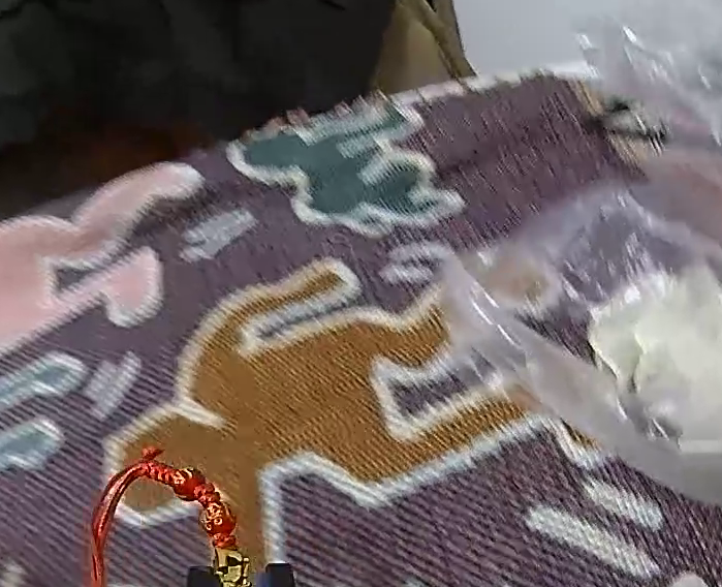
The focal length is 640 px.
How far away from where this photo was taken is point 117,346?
0.894 ft

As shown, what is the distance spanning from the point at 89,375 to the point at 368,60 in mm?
333

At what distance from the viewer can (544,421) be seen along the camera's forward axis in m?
0.198

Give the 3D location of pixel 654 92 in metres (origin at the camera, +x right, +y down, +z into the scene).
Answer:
(0.105, -0.074, 0.201)

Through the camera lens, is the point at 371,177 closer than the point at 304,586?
No

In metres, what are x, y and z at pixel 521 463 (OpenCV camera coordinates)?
(0.051, 0.050, 0.188)

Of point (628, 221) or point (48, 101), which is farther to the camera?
point (48, 101)

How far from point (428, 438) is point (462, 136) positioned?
18.6cm

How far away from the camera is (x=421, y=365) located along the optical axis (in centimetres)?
22.5

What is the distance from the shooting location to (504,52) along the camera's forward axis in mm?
1399

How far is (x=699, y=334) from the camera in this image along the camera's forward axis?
166 mm

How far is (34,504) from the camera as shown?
0.212m

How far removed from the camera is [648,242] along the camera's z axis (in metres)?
0.204

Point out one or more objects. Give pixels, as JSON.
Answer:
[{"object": "red cord bracelet", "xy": [214, 530]}]

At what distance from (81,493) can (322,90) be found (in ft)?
1.173

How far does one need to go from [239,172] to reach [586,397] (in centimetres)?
24.1

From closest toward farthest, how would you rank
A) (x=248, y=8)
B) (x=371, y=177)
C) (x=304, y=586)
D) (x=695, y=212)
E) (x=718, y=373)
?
(x=718, y=373)
(x=304, y=586)
(x=695, y=212)
(x=371, y=177)
(x=248, y=8)

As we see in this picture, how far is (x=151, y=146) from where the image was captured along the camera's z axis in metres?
0.544
